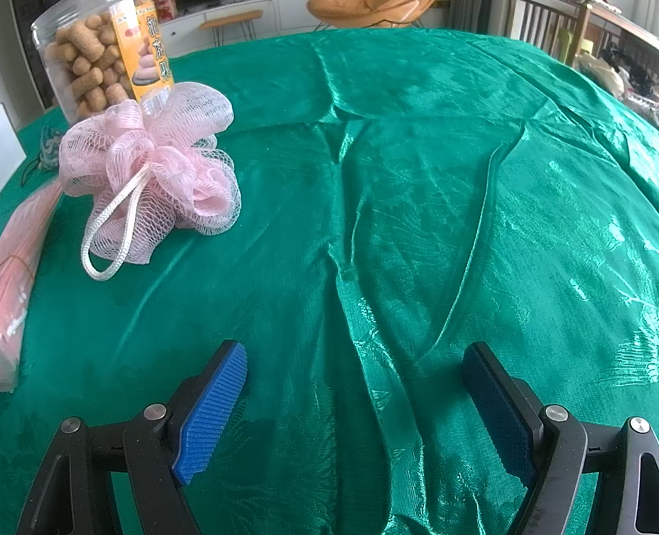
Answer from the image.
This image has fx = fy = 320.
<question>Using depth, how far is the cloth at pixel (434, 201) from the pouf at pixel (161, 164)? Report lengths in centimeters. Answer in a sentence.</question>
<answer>The actual distance between the cloth at pixel (434, 201) and the pouf at pixel (161, 164) is close to 13.3 centimeters.</answer>
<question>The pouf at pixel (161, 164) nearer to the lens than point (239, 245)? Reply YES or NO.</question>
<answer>YES</answer>
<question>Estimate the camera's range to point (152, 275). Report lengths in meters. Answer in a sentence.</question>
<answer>The distance between the lens and point (152, 275) is 0.145 meters.</answer>
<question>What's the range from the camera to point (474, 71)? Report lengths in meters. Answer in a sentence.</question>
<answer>The distance between the lens and point (474, 71) is 0.291 meters.</answer>
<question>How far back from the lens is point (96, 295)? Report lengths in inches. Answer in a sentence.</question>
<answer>Point (96, 295) sits 5.5 inches from the camera.</answer>
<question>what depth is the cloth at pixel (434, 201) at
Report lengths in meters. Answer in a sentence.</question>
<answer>Relative to the camera, the cloth at pixel (434, 201) sits at a depth of 0.161 meters.</answer>
